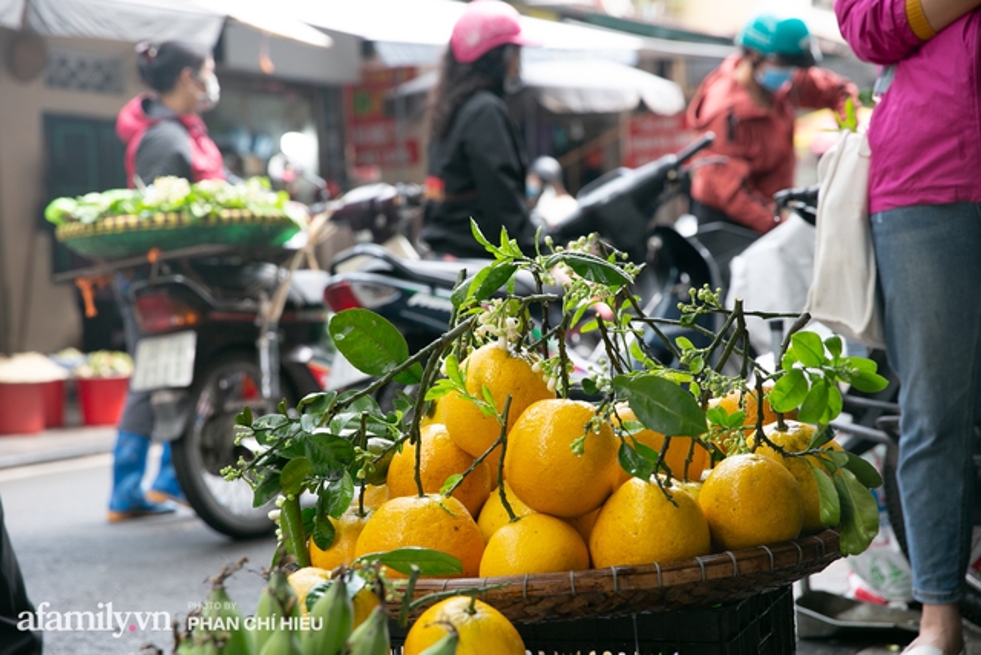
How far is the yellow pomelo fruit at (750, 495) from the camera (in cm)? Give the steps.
Edges: (698, 501), (801, 501)
True size ≈ 13.4 cm
Size in the image = 801 − 698 = 103 px
Focal length ≈ 1200 px
Depth = focal length × true size / size in the image = 1200 × 13.4 / 103 = 156.1 cm
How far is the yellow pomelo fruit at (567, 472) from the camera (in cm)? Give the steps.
Edges: (562, 398), (562, 518)
True size ≈ 15.4 cm
Size in the image = 518 − 398 = 120 px
Depth = focal length × true size / size in the image = 1200 × 15.4 / 120 = 154.0 cm
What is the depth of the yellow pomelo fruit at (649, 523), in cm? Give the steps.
Edges: (589, 536), (710, 536)
True size ≈ 15.0 cm
Size in the image = 710 − 589 = 121 px
Depth = focal length × true size / size in the image = 1200 × 15.0 / 121 = 148.8 cm
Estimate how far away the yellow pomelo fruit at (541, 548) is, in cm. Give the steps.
Edges: (480, 562), (589, 553)
True size ≈ 13.8 cm
Size in the image = √((589 − 480)² + (562 − 553)²) = 109 px
Depth = focal length × true size / size in the image = 1200 × 13.8 / 109 = 151.9 cm
